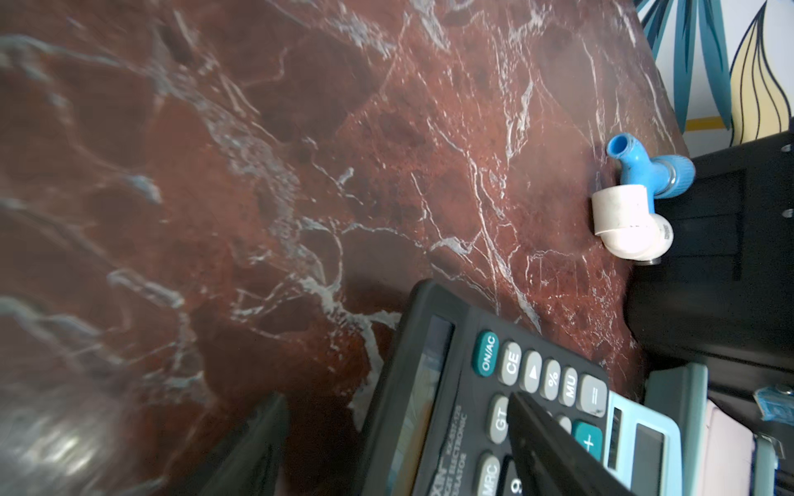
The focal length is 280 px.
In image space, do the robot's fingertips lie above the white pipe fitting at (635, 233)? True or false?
False.
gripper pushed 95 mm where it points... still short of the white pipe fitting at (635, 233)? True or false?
True.
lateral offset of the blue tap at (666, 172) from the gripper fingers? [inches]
9.3 in right.
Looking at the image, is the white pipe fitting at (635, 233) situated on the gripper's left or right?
Right.
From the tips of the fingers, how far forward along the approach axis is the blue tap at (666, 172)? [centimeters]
18.2 cm.
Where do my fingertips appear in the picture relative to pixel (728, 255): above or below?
Below.
